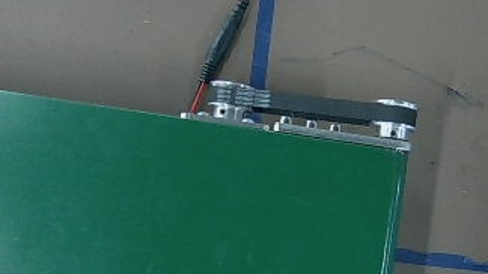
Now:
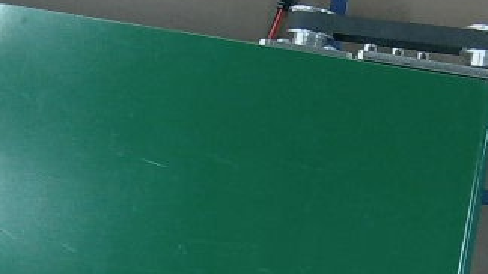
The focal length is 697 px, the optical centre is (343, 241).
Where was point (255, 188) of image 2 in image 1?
[177, 253]
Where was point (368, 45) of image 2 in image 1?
[284, 118]
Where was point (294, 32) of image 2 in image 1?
[214, 106]
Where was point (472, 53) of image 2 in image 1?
[380, 125]
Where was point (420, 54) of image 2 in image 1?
[333, 126]
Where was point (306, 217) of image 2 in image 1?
out of view
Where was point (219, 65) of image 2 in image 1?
[141, 137]
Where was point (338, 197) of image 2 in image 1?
[258, 260]
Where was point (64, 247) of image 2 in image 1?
out of view
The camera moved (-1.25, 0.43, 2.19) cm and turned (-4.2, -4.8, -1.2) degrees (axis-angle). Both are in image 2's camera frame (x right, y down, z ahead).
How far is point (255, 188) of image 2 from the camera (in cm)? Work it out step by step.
Same point in image 1: (177, 253)
Lens distortion: small
Without the rotation = (177, 253) rotated by (4.2, 4.8, 1.2) degrees = (238, 199)
Parallax in x = 238 - 255 = -17 px
Pixels from centre = 238 - 343 = -105 px
Depth = (focal length * move right - pixels from centre * move ahead) / parallax = (697 * (-1.25) - (-105) * 2.19) / (-17) = (-871.25 - (-229.95)) / (-17) = -641.3 / (-17) = 37.7 cm
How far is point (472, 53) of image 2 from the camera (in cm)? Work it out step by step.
Same point in image 1: (380, 125)
Lens distortion: small
Without the rotation = (380, 125) rotated by (4.2, 4.8, 1.2) degrees = (443, 72)
Parallax in x = 443 - 472 = -29 px
Pixels from centre = 443 - 343 = 100 px
Depth = (focal length * move right - pixels from centre * move ahead) / parallax = (697 * (-1.25) - 100 * 2.19) / (-29) = (-871.25 - 219) / (-29) = -1090.25 / (-29) = 37.6 cm
